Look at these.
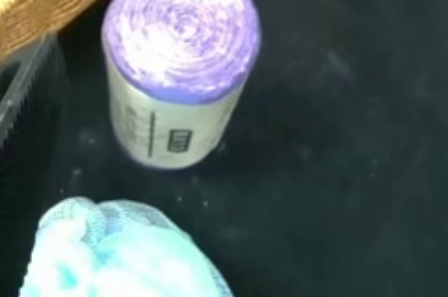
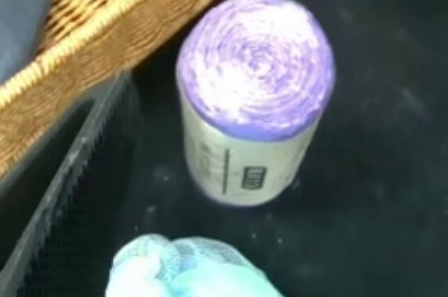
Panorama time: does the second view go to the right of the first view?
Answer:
no
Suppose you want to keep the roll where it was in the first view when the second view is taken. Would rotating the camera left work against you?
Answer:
yes
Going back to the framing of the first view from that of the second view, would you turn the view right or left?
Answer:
right
